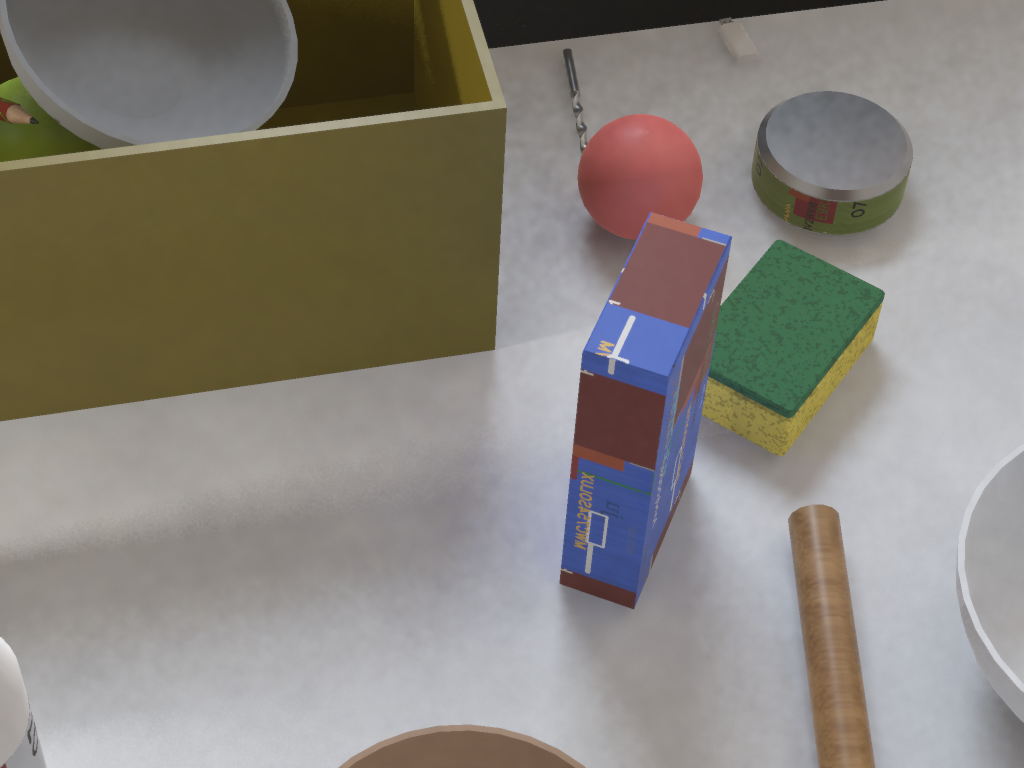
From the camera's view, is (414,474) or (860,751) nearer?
(860,751)

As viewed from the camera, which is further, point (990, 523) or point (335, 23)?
point (335, 23)

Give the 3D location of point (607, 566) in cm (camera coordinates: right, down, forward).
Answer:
(4.4, 8.4, 96.5)

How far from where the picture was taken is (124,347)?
1018 mm

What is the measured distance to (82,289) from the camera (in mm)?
981

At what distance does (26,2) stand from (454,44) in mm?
206

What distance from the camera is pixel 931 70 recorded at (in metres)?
1.231

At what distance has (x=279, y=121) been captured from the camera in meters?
1.178

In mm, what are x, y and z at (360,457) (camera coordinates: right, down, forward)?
(-75, 36, 1034)

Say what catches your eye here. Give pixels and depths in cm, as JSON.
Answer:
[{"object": "box", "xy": [641, 407], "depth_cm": 87.1}]

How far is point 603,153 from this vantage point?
109.4 cm

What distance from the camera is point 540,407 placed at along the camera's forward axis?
1059 millimetres

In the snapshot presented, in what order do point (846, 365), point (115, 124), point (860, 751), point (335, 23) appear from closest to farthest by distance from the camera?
1. point (860, 751)
2. point (115, 124)
3. point (846, 365)
4. point (335, 23)

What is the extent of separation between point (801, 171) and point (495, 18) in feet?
1.407

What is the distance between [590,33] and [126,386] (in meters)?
0.599

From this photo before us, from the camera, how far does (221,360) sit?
3.416 feet

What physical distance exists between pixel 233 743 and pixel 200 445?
6.65 inches

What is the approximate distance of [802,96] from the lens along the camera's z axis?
116.1 cm
